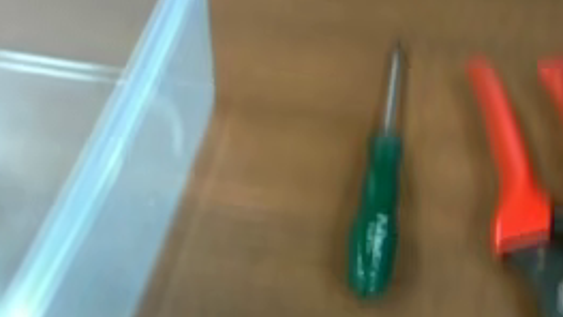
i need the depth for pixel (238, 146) 12.1 inches
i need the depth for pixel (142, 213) 9.5 inches
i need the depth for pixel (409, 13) 13.7 inches
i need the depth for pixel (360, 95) 12.6 inches
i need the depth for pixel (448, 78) 12.7 inches
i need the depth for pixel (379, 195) 10.7 inches
